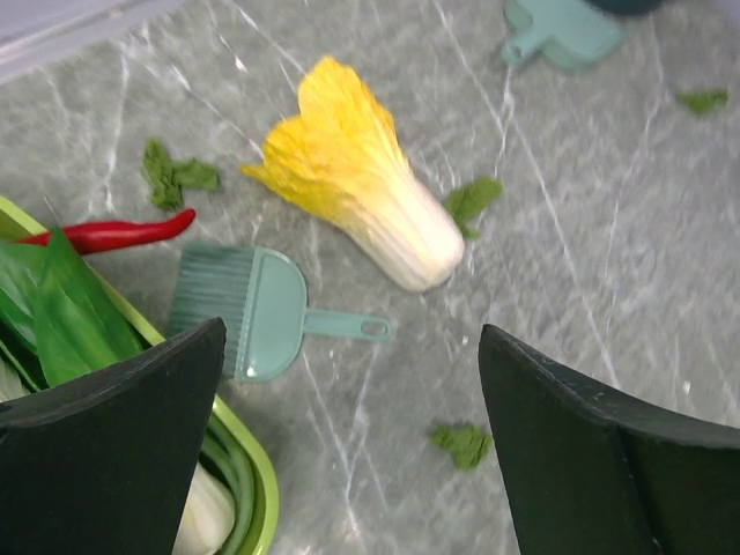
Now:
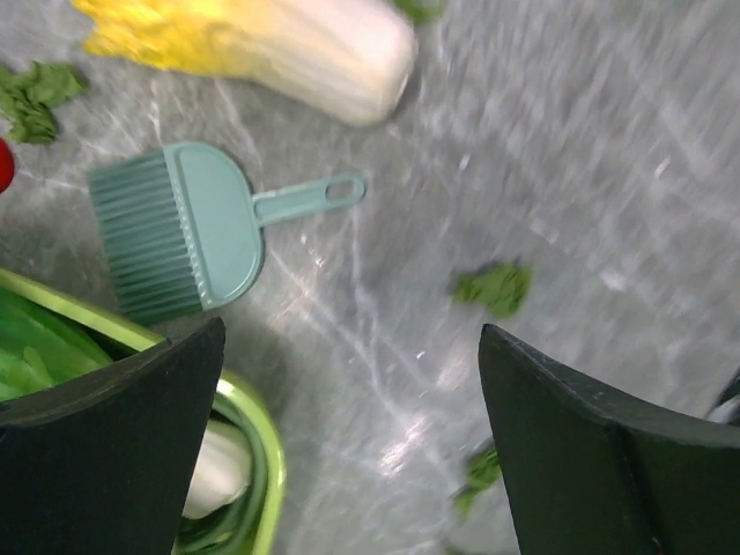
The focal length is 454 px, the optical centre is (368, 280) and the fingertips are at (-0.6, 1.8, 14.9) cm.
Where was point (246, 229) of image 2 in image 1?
[292, 330]
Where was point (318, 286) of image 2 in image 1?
[329, 395]
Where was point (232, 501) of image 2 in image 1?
[212, 553]
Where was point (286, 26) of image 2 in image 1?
[390, 211]
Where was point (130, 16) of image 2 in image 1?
[293, 167]
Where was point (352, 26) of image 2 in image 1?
[432, 228]
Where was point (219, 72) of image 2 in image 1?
[327, 218]
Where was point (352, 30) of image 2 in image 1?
[430, 230]
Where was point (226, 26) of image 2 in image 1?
[352, 197]
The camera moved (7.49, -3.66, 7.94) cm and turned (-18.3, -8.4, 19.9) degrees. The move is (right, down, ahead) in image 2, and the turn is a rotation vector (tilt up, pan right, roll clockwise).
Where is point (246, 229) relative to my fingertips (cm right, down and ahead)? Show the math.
In image 1: (292, 330)
Lens distortion: small
Without the rotation = (292, 330) rotated by (18.3, 8.4, -19.9) degrees = (354, 198)
Disparity in x = 354 − 246 = 108 px
Pixels from centre = 354 − 368 = -14 px
Depth = (focal length × move right − pixels from centre × move ahead) / disparity = (454 × 7.49 − (-14) × 7.94) / 108 = (3400.46 − (-111.16)) / 108 = 3511.62 / 108 = 32.5 cm
Right of the camera = (x − centre x) × depth / focal length = (246 − 368) × 32.5 / 454 = -8.7 cm
Down from the camera = (y − centre y) × depth / focal length = (229 − 280) × 32.5 / 454 = -3.7 cm
Offset = (right, down, depth) − fingertips = (-8.7, -3.7, 32.5) − (-0.6, 1.8, 14.9) = (-8.1, -5.5, 17.6) cm
Is that point where the fingertips would close? no
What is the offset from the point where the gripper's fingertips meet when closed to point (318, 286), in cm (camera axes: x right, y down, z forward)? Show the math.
In image 1: (329, 395)
Lens distortion: small
Without the rotation = (329, 395) rotated by (18.3, 8.4, -19.9) degrees = (411, 245)
Disparity in x = 411 − 318 = 93 px
Pixels from centre = 411 − 368 = 43 px
Depth = (focal length × move right − pixels from centre × move ahead) / disparity = (454 × 7.49 − 43 × 7.94) / 93 = (3400.46 − 341.42) / 93 = 3059.04 / 93 = 32.9 cm
Right of the camera = (x − centre x) × depth / focal length = (318 − 368) × 32.9 / 454 = -3.6 cm
Down from the camera = (y − centre y) × depth / focal length = (286 − 280) × 32.9 / 454 = 0.4 cm
Offset = (right, down, depth) − fingertips = (-3.6, 0.4, 32.9) − (-0.6, 1.8, 14.9) = (-3.0, -1.4, 18.0) cm
Is that point where the fingertips would close? no
